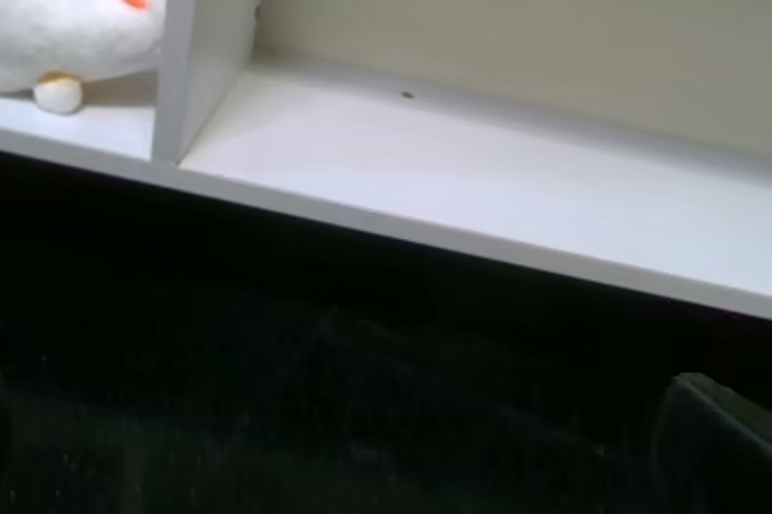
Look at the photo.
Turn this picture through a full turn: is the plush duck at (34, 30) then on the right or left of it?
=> left
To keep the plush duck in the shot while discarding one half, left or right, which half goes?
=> right
